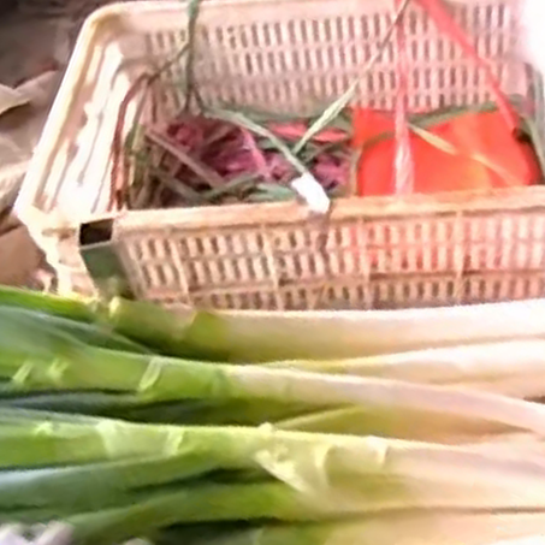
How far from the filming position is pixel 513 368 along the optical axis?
2.131 feet

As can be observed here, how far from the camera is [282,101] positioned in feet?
3.495

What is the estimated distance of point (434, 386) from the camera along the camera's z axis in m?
0.628

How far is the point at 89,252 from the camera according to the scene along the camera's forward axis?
0.606 m

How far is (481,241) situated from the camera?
789 millimetres

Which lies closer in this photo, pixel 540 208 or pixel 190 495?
pixel 190 495

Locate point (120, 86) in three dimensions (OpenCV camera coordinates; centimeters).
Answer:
(-17.2, -21.2, 102.7)

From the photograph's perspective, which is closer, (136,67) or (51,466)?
(51,466)

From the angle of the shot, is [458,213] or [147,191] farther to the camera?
[147,191]

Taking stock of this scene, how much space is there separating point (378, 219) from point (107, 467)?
1.102 feet

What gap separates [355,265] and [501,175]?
217 millimetres

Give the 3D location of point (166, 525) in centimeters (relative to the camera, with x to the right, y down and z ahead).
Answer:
(-5.9, 14.1, 53.2)

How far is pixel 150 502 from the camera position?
21.00 inches

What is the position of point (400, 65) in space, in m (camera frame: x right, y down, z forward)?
(0.143, -0.232, 1.000)

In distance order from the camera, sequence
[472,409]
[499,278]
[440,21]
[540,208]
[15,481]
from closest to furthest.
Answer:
[15,481], [472,409], [540,208], [499,278], [440,21]

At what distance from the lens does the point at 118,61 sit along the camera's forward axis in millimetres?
1014

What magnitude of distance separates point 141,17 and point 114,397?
1.812ft

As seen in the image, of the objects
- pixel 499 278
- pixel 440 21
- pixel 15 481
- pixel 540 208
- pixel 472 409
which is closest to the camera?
pixel 15 481

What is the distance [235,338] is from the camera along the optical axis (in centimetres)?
64.0

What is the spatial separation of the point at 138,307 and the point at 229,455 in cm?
12.9

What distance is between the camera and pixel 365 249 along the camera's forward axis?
80.6cm

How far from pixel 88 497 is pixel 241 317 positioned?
168 mm

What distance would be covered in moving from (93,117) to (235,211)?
26.4 cm
